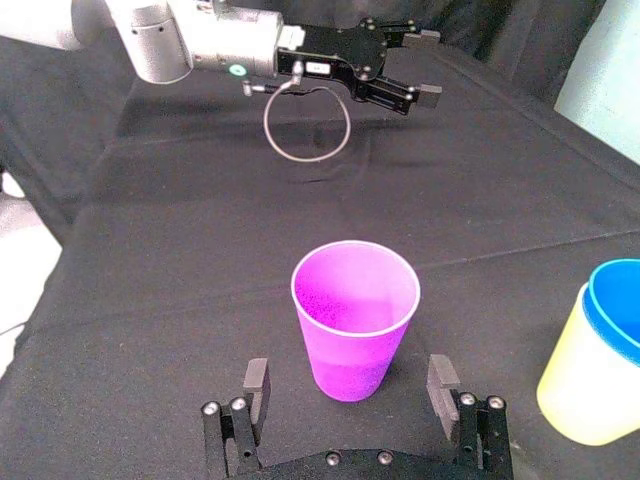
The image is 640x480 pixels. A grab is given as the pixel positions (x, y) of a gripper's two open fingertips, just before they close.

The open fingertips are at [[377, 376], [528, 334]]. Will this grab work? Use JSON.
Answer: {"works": false, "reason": "finger_hits_object"}

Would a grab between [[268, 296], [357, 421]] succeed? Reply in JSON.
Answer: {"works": false, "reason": "slips"}

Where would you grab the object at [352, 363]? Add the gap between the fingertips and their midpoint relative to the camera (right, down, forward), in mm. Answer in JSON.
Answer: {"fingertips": [[275, 309], [432, 327]], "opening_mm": 86, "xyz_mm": [16, 39, 215]}

